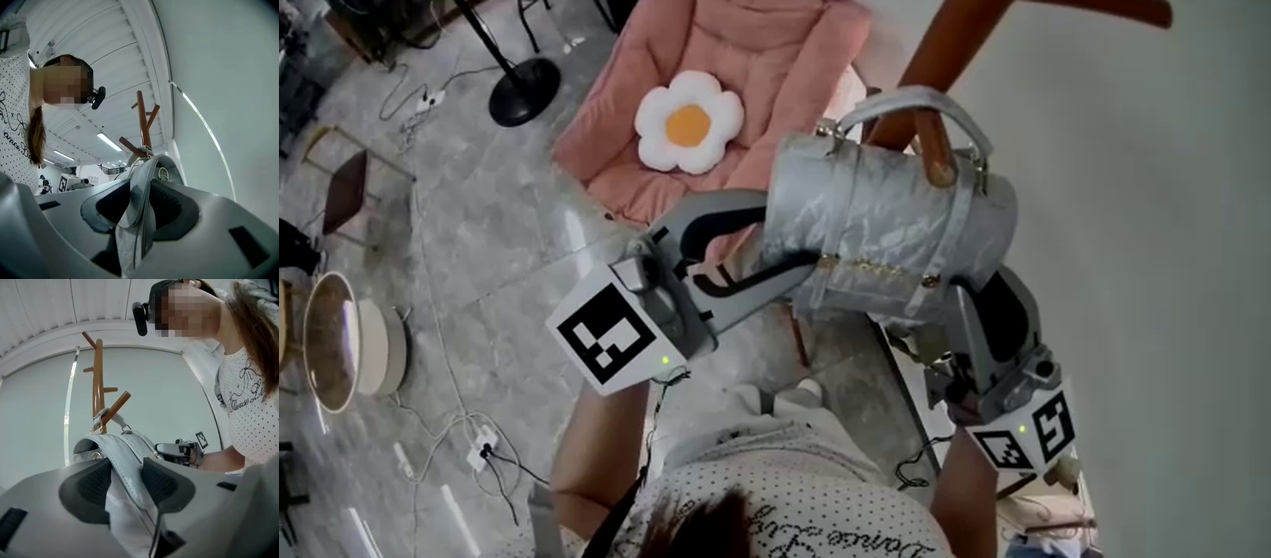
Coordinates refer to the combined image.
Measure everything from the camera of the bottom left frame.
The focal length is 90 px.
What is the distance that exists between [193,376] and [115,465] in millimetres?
1636

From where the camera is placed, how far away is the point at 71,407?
63.5 cm

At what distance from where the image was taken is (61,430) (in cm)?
55.5

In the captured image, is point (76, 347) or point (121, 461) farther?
point (76, 347)

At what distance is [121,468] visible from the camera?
0.088 meters

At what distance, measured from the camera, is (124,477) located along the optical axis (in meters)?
0.084

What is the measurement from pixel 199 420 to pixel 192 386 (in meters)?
0.501

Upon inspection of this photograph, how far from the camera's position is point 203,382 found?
120.3 centimetres

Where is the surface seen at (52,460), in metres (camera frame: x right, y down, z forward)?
(-0.674, 0.350, 0.461)

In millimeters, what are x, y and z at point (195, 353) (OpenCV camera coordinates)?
(967, -1047, 1164)

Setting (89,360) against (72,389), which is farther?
(89,360)

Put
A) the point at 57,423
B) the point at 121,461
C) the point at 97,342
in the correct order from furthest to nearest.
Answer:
the point at 57,423 > the point at 97,342 > the point at 121,461

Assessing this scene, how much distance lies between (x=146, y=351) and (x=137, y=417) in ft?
3.575

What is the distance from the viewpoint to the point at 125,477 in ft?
0.276

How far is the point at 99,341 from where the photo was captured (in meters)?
0.300

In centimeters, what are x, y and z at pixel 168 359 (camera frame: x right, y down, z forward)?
(48.1, -90.1, 121.7)

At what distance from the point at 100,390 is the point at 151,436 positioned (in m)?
0.619

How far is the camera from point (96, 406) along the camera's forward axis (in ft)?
0.655

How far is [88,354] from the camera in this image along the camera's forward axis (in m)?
0.886

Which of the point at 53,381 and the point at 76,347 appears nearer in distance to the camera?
the point at 53,381

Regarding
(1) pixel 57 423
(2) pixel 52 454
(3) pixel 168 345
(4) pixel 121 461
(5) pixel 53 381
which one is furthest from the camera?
(3) pixel 168 345

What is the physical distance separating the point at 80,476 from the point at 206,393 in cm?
162.0

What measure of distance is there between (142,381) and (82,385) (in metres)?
0.631
